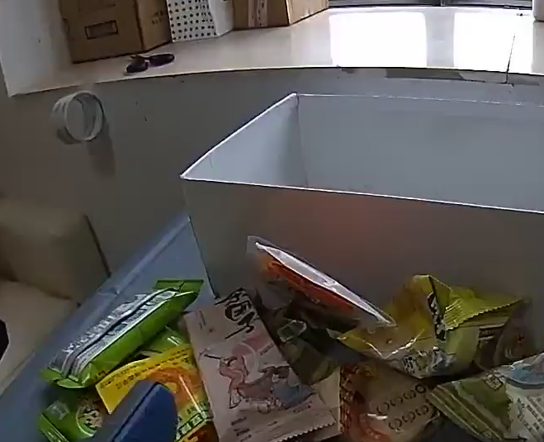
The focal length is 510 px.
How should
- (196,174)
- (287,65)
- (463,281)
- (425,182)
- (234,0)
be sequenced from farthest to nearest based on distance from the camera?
(234,0) > (287,65) > (425,182) > (196,174) > (463,281)

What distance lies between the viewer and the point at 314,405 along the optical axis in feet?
0.92

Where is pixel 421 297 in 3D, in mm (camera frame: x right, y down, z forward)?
(88, 46, 289)

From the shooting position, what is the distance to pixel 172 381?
339 millimetres

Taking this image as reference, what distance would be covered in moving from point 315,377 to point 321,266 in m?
0.10

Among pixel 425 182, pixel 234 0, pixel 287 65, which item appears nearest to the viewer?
pixel 425 182

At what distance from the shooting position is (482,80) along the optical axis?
51.6 cm

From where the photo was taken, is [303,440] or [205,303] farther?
[205,303]

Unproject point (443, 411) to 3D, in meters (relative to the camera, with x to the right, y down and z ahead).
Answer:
(0.097, 0.113, 0.270)

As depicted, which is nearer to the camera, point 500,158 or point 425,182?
point 500,158

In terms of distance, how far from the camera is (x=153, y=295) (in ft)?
1.42

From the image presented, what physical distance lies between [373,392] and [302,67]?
43.5 centimetres

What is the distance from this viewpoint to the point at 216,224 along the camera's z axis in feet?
1.35

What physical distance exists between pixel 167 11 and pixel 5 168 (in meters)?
0.50

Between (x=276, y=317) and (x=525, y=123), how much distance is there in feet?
0.97

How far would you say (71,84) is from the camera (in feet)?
2.72

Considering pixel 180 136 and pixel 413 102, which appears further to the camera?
pixel 180 136

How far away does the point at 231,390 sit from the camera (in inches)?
12.04

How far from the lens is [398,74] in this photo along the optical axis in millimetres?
562

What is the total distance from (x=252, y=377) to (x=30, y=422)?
20.6cm

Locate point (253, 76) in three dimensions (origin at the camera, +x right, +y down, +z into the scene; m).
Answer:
(-0.028, -0.188, 0.651)

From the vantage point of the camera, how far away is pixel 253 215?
0.39 meters

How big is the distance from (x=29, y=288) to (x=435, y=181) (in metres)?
0.90
